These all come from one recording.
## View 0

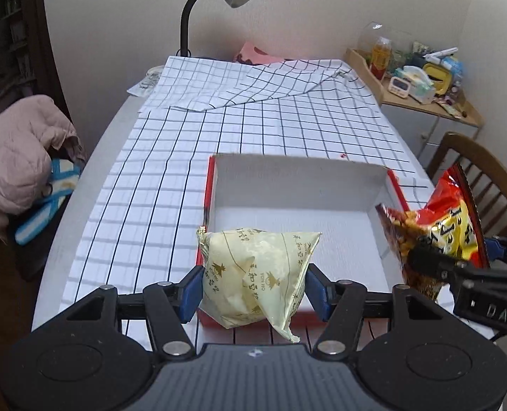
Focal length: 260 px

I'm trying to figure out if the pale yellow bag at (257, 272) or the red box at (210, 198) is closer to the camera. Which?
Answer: pale yellow bag
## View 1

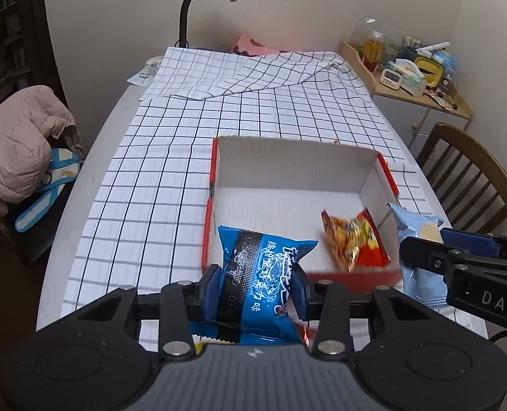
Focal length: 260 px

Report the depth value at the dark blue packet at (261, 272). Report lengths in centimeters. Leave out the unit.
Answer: 13.8
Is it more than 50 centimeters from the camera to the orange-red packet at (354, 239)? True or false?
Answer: false
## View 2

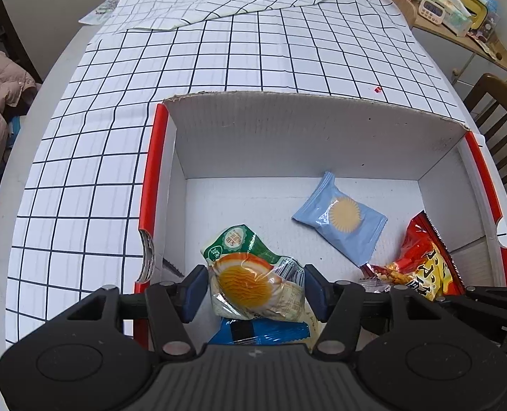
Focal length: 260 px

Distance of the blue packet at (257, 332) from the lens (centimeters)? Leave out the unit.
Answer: 15.9
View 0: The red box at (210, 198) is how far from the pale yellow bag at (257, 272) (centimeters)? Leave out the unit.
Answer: 20.1
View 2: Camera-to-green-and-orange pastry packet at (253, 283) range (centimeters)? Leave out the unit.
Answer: 13.0
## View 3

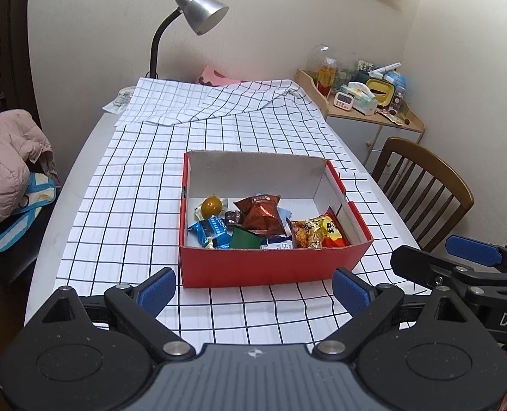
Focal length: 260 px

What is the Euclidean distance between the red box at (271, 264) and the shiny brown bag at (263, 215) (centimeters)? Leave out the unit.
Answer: 10.4
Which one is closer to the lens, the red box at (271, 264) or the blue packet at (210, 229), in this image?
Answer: red box
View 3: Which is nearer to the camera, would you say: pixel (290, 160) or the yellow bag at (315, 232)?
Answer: yellow bag at (315, 232)
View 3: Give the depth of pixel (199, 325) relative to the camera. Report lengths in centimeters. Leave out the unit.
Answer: 33.9
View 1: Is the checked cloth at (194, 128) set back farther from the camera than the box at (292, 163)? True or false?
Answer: true
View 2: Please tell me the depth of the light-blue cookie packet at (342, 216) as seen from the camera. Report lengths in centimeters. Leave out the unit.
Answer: 23.6
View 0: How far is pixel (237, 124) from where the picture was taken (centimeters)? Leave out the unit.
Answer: 60.1
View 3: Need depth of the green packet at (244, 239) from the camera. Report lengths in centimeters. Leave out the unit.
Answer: 41.3
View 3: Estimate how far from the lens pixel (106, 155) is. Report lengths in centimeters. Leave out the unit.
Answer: 58.0
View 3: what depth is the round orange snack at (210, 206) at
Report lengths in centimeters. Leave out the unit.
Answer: 47.1
